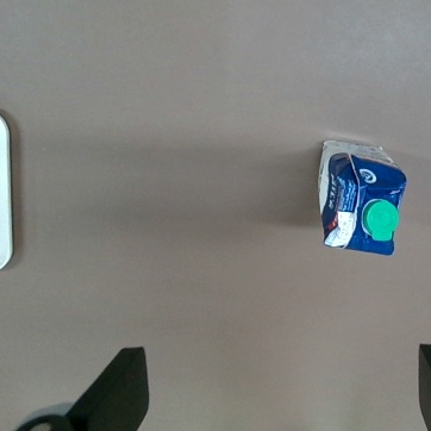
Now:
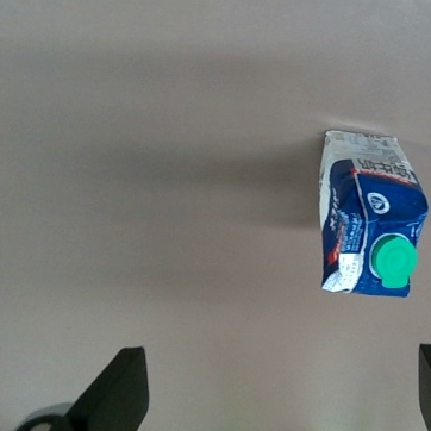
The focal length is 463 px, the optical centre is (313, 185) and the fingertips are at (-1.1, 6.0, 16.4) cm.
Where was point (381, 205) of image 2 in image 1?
[370, 177]
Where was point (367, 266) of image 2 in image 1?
[359, 223]
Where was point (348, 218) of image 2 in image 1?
[344, 183]
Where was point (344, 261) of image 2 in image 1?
[342, 218]
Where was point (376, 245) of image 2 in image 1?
[367, 207]
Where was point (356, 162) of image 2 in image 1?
[350, 153]
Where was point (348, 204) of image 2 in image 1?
[344, 174]
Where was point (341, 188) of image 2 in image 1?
[338, 167]
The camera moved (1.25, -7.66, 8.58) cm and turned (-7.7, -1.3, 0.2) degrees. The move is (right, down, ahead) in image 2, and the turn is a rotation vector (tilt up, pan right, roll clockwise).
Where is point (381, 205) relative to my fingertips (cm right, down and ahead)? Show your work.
In image 1: (370, 177)
Lens distortion: small
Corrected for the turn = (370, 177) rotated by (7.7, 1.3, -0.2) degrees = (381, 114)
Disparity in y = 114 − 205 = -91 px
Pixels from centre = 114 − 185 = -71 px
Depth = (focal length × move down − pixels from centre × move ahead) / disparity = (463 × (-7.66) − (-71) × 8.58) / (-91) = (-3546.58 − (-609.18)) / (-91) = -2937.4 / (-91) = 32.3 cm
Right of the camera = (x − centre x) × depth / focal length = (381 − 313) × 32.3 / 463 = 4.7 cm
Down from the camera = (y − centre y) × depth / focal length = (205 − 185) × 32.3 / 463 = 1.4 cm
Offset = (right, down, depth) − fingertips = (4.7, 1.4, 32.3) − (-1.1, 6.0, 16.4) = (5.8, -4.6, 15.9) cm
Between the fingers? no
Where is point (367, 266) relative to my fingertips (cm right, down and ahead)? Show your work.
In image 1: (359, 223)
Lens distortion: small
Corrected for the turn = (359, 223) rotated by (7.7, 1.3, -0.2) degrees = (370, 161)
Disparity in y = 161 − 266 = -105 px
Pixels from centre = 161 − 185 = -24 px
Depth = (focal length × move down − pixels from centre × move ahead) / disparity = (463 × (-7.66) − (-24) × 8.58) / (-105) = (-3546.58 − (-205.92)) / (-105) = -3340.66 / (-105) = 31.8 cm
Right of the camera = (x − centre x) × depth / focal length = (367 − 313) × 31.8 / 463 = 3.7 cm
Down from the camera = (y − centre y) × depth / focal length = (266 − 185) × 31.8 / 463 = 5.6 cm
Offset = (right, down, depth) − fingertips = (3.7, 5.6, 31.8) − (-1.1, 6.0, 16.4) = (4.8, -0.4, 15.4) cm
Between the fingers? no
